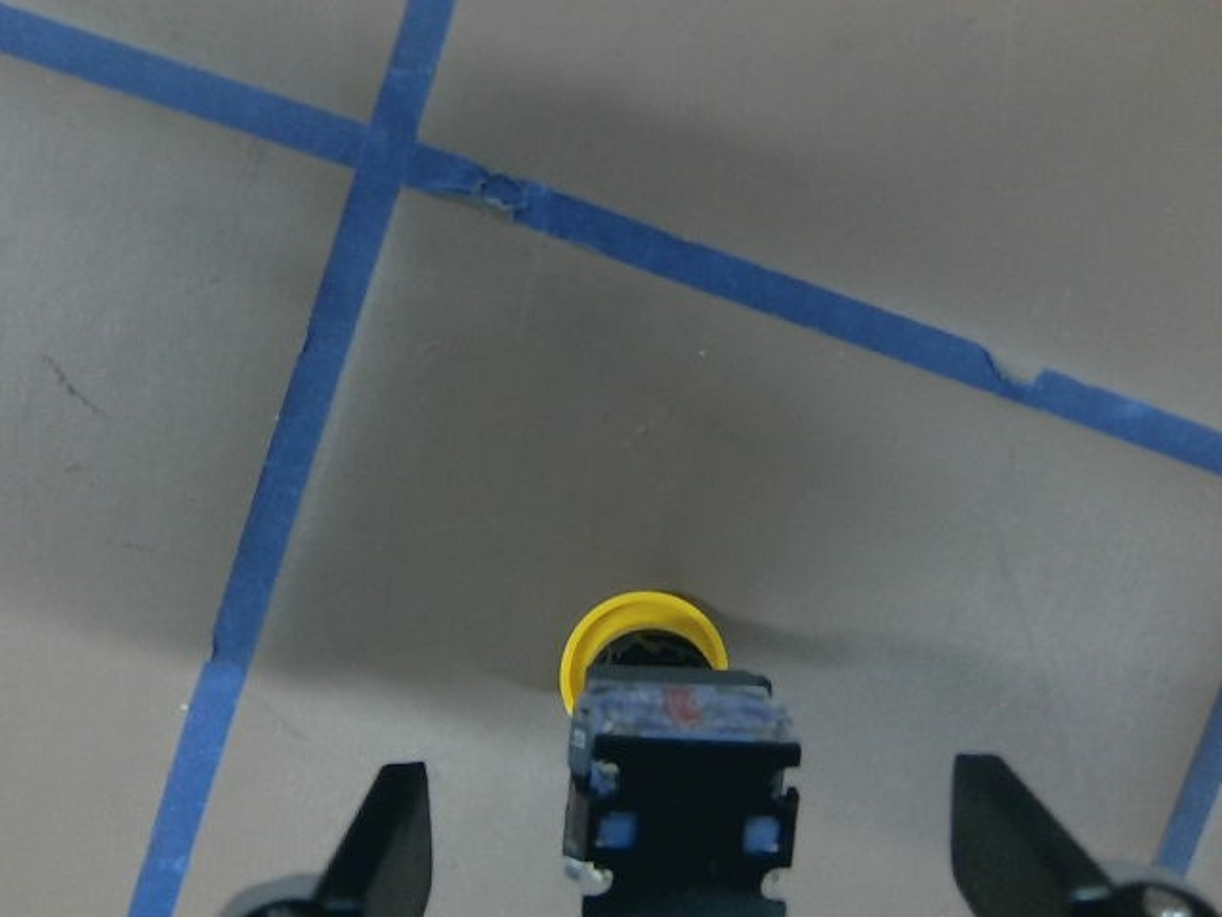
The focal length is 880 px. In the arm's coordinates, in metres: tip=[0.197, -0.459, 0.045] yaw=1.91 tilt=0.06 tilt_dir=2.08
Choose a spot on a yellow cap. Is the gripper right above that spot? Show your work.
Yellow cap: at (631, 612)
Going straight down, the gripper lands at: (684, 779)
Gap right in the picture ≈ -0.007 m
Gap up in the picture ≈ 0.019 m
Picture right, in the arm's axes = (cos(yaw), sin(yaw)) = (cos(1.91), sin(1.91)) = (-0.333, 0.943)
Picture up, in the arm's axes = (-sin(yaw), cos(yaw)) = (-0.943, -0.333)
Move = gap right × picture right + gap up × picture up = -0.007 × (-0.333, 0.943) + 0.019 × (-0.943, -0.333) = (-0.016, -0.013) m
New position = tip + move = (0.197, -0.459) + (-0.016, -0.013) = (0.181, -0.472) m
Length of the move = √((-0.016)² + (-0.013)²) = 0.021 m
Lined up (within 0.02 m)? 0.021 ≥ 0.02, so no
